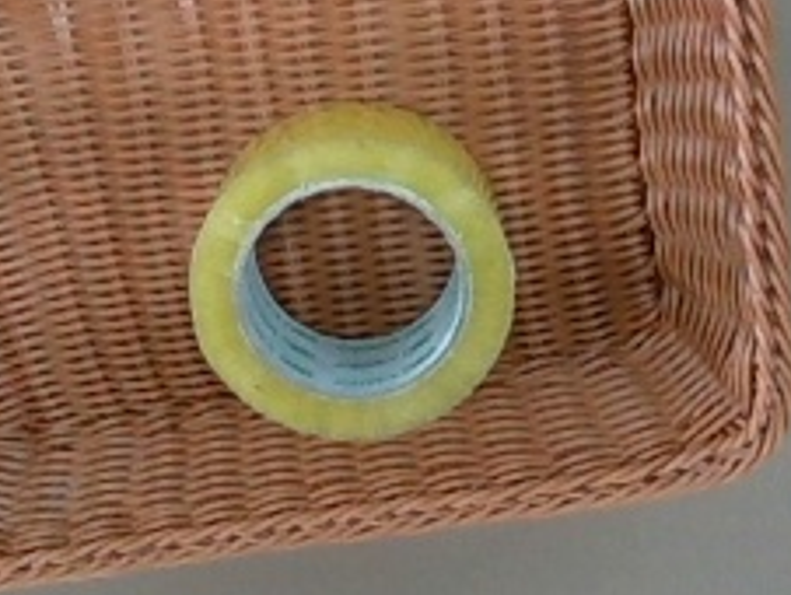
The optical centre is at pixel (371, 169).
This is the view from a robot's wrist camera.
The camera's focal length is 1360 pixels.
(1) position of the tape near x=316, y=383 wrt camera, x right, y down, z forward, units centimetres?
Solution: (-2.0, 7.6, 48.4)
